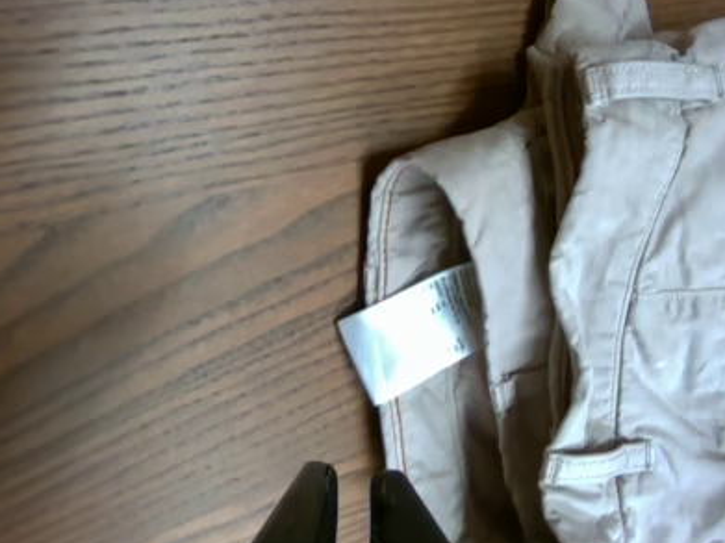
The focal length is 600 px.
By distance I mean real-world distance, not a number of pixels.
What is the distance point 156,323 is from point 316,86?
9.7 centimetres

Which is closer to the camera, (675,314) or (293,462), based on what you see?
(675,314)

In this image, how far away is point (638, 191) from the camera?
0.644 ft

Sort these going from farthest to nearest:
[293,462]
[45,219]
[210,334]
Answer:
[293,462] > [210,334] > [45,219]

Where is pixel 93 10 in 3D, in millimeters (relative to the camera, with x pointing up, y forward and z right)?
(75, 172, -77)

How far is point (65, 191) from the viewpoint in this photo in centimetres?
18.0

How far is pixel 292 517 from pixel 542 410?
0.565 feet

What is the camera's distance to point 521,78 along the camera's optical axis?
9.58 inches

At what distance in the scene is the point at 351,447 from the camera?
0.250m

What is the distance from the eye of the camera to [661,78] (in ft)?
0.631

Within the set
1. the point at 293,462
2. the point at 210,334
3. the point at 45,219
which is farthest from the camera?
the point at 293,462

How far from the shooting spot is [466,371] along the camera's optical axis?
23.9 cm

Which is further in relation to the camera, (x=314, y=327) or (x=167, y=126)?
(x=314, y=327)

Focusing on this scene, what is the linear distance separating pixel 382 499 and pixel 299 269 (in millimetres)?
147

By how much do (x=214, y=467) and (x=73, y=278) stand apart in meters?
0.088

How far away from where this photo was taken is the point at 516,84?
243 millimetres

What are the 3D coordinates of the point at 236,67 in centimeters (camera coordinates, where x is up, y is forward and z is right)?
(6.5, 19.3, -4.0)

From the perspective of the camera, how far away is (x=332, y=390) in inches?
9.42

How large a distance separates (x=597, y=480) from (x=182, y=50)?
20.0 centimetres

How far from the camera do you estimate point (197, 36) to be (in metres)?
0.186

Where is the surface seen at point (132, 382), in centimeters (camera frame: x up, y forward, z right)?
(-3.8, 20.3, -7.8)

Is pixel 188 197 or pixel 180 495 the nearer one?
pixel 188 197

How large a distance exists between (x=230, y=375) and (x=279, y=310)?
0.029 m
